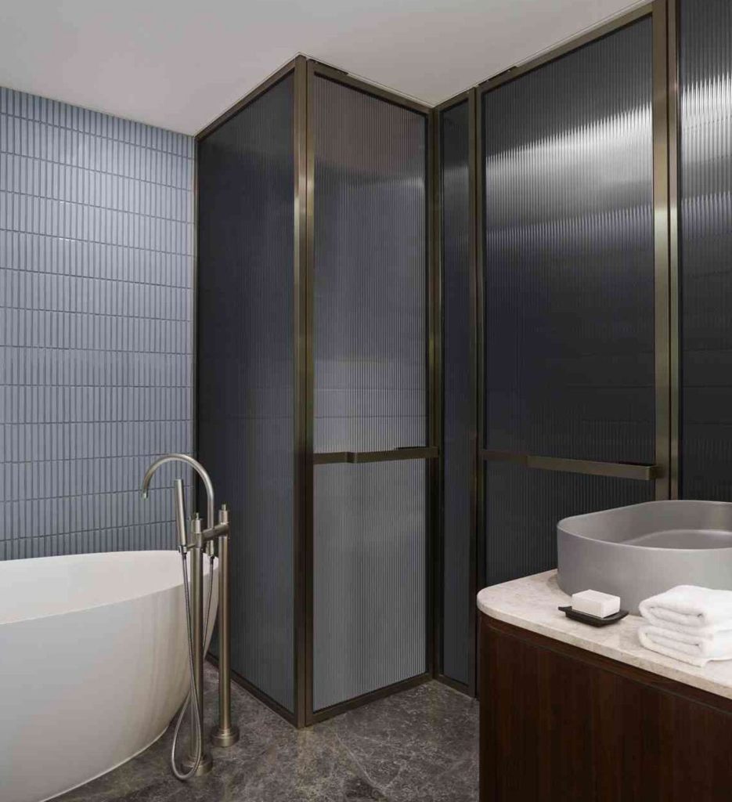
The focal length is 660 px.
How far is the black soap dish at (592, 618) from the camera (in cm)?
144.4
